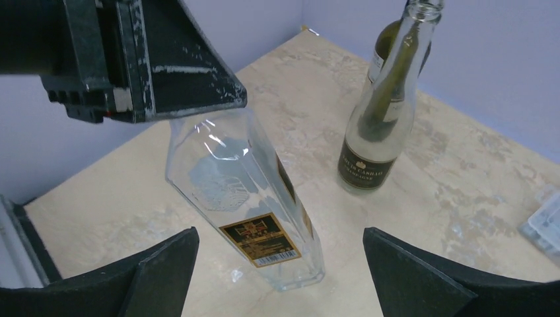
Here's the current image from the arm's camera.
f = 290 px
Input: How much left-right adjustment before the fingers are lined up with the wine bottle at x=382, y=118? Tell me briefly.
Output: 12.0 cm to the right, approximately.
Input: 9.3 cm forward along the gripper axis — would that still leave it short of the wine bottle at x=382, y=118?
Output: Yes.
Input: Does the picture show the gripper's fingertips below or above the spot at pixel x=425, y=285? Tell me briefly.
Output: In the picture, the gripper's fingertips are above the spot at pixel x=425, y=285.
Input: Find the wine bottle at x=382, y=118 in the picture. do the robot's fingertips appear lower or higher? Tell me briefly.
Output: The robot's fingertips are lower in the picture.
